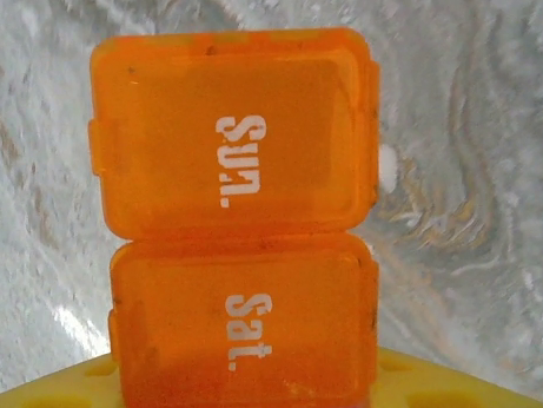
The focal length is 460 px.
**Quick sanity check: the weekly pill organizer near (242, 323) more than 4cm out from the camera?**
yes

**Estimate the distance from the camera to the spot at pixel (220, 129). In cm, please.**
6.3

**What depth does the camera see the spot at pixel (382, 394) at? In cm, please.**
7.1

